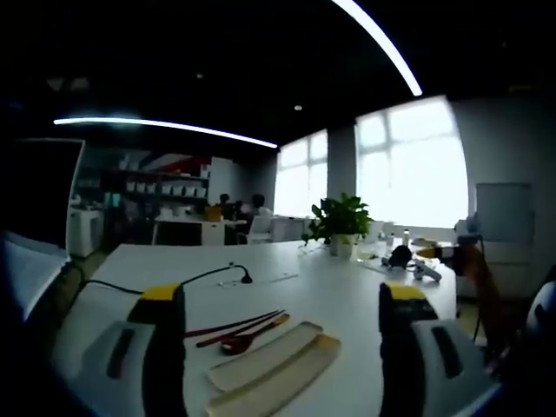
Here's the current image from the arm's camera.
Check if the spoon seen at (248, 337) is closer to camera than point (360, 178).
yes
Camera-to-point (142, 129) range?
363.4 cm
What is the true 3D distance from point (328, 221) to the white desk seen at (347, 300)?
63.3 cm
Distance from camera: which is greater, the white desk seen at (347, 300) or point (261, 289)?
point (261, 289)
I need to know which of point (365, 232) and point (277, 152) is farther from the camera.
point (277, 152)
